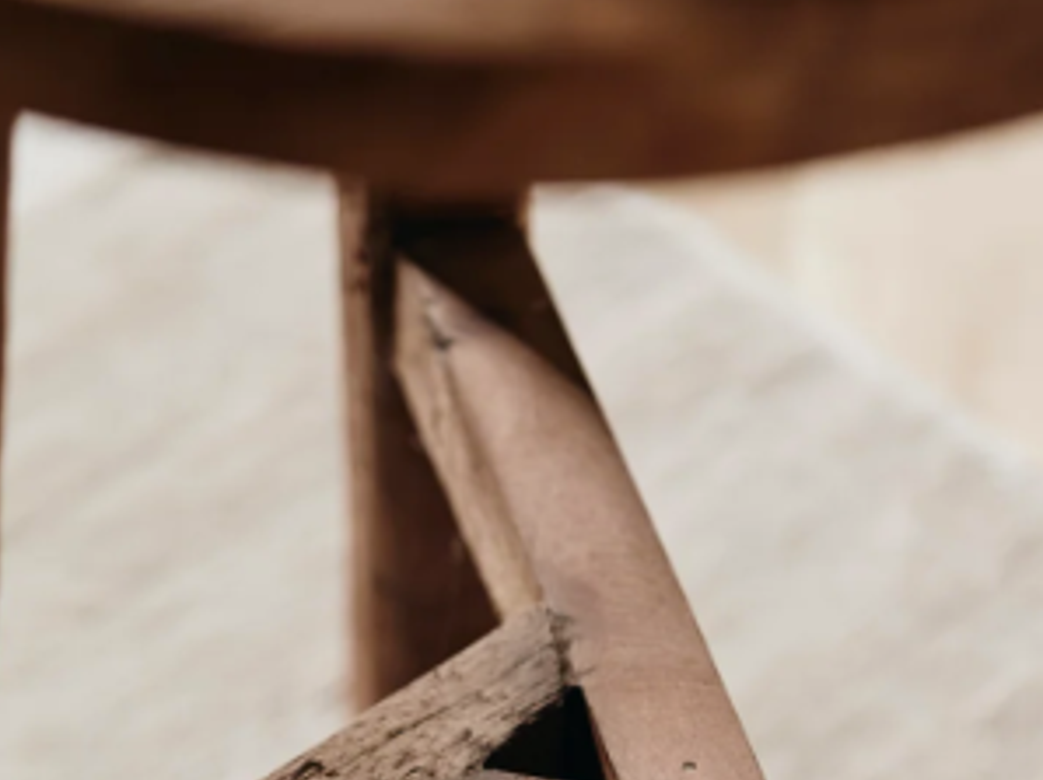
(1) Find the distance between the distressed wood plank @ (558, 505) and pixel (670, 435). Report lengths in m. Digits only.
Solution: 0.253
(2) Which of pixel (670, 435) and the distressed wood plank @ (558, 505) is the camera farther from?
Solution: pixel (670, 435)
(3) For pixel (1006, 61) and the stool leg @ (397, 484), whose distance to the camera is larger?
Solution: stool leg @ (397, 484)
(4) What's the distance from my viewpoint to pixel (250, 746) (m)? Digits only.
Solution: 1.005
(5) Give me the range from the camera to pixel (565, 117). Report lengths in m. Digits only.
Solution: 0.574
